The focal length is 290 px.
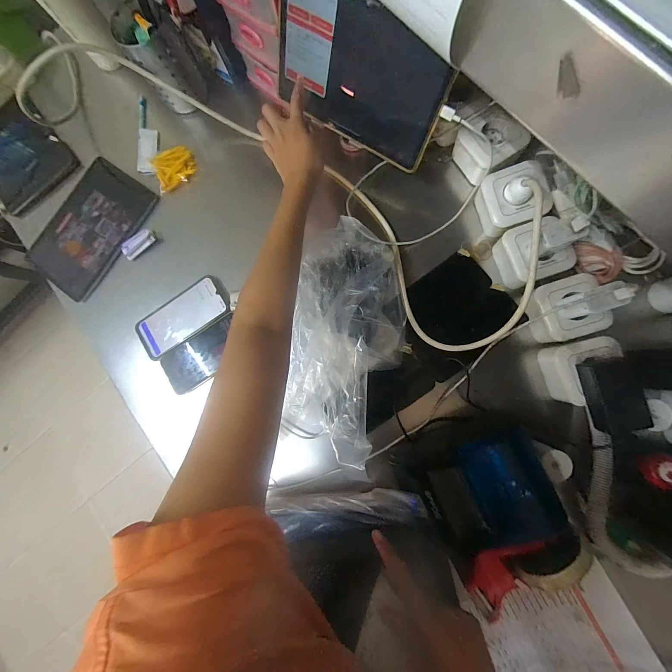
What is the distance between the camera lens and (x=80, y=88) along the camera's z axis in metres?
0.599

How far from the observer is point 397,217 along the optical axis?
555mm

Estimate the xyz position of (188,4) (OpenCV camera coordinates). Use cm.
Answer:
(-21.9, -49.4, 43.4)

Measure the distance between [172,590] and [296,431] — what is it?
32.3cm

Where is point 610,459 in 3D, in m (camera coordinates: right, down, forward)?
(0.361, 0.162, 0.383)

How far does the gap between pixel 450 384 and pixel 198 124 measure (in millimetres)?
662

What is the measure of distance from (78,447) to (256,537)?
175.1cm

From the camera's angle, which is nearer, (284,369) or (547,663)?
(284,369)

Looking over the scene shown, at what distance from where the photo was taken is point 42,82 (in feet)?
2.100

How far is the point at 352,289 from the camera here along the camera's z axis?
43.4 cm

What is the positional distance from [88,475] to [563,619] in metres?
1.928

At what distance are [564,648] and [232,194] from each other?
0.903m

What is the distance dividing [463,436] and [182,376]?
18.26 inches

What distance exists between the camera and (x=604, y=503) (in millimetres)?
376

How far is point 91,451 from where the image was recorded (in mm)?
1461

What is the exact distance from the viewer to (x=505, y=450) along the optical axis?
1.226 ft

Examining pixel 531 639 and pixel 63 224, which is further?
pixel 63 224

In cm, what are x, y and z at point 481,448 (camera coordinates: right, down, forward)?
(19.5, 15.1, 39.0)

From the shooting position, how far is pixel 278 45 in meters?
0.424

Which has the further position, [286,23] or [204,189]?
[204,189]

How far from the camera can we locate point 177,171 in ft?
1.792

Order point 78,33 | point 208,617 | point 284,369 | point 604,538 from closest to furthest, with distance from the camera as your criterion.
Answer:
1. point 208,617
2. point 284,369
3. point 604,538
4. point 78,33

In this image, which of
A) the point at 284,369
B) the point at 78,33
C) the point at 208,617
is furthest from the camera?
the point at 78,33
